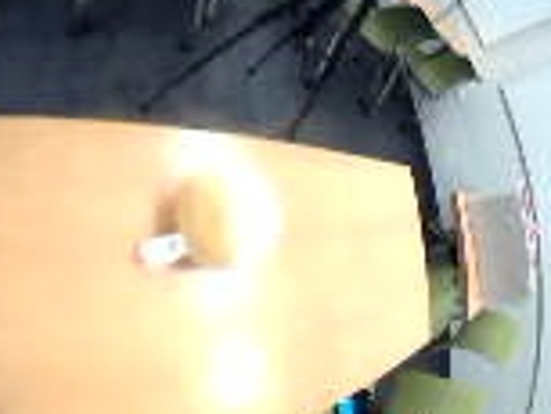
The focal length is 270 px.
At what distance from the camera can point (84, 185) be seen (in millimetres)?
259

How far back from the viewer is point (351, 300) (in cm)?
46.7

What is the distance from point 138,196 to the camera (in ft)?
0.964

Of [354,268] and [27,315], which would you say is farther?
[354,268]

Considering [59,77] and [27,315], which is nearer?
[27,315]

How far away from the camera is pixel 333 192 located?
1.635 feet

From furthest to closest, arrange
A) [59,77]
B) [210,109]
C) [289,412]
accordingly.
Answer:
[210,109] → [59,77] → [289,412]

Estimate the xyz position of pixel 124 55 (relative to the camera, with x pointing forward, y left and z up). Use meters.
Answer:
(0.983, 0.620, 0.672)

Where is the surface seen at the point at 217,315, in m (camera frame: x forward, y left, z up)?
(0.320, 0.072, -0.136)

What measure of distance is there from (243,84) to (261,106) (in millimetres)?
142

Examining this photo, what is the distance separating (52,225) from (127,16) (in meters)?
1.311

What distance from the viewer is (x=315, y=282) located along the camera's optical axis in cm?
42.6

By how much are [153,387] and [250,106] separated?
1274 mm

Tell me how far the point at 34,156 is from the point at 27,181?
1.19 inches

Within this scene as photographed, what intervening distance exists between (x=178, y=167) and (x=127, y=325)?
201 millimetres

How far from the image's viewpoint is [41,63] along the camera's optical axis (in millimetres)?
765

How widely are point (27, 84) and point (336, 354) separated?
129.8 cm

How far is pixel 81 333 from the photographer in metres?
0.218

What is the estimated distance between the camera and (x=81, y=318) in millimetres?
223

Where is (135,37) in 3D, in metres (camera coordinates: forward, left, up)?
(1.030, 0.603, 0.791)

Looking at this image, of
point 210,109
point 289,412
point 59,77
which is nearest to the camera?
point 289,412

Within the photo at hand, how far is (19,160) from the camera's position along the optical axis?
21.8cm
